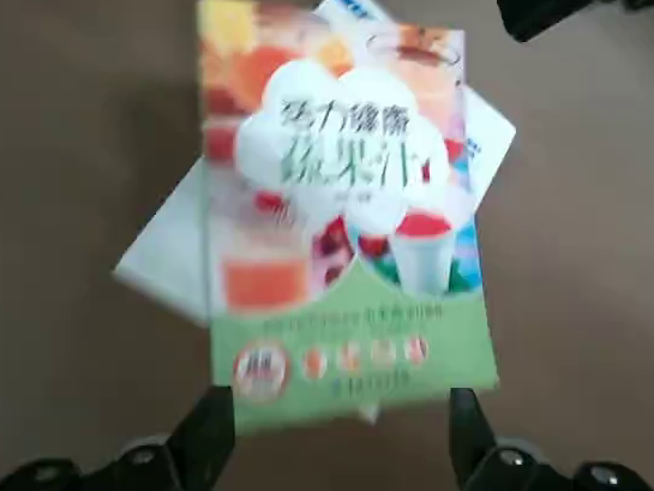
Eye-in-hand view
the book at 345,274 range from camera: 11.1 inches
